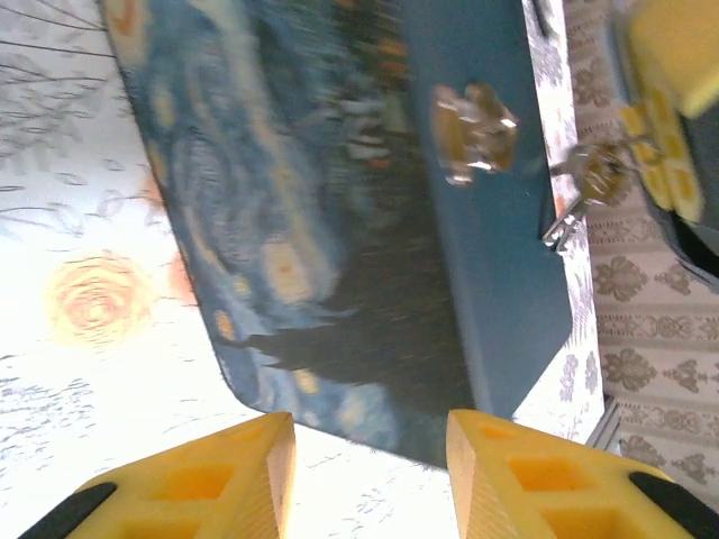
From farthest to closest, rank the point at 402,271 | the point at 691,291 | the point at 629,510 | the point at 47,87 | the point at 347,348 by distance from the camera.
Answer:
the point at 691,291 → the point at 47,87 → the point at 347,348 → the point at 402,271 → the point at 629,510

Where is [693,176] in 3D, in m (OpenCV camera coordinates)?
(0.085, -0.024, 0.112)

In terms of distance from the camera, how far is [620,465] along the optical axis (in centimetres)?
6.5

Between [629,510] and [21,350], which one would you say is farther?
[21,350]

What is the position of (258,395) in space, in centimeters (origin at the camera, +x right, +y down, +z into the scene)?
(-4.3, 5.2, 18.1)

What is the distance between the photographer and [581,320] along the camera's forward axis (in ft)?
1.857

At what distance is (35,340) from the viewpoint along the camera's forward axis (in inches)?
5.74

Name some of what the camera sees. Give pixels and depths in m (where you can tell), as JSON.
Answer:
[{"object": "dark blue swirl-patterned tin", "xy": [303, 212], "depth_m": 0.123}, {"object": "brass padlock", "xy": [474, 133]}]

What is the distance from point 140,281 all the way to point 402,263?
0.117 m

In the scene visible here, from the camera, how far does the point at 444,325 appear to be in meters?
0.105

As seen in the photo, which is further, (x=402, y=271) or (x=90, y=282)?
(x=90, y=282)

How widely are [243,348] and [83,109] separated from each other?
0.350ft

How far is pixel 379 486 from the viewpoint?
269mm

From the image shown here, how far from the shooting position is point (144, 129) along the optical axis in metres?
0.169

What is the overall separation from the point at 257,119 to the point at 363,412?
92mm

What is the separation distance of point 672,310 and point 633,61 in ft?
1.973

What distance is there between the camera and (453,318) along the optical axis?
0.103 metres

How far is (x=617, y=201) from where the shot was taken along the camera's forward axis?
61.9cm
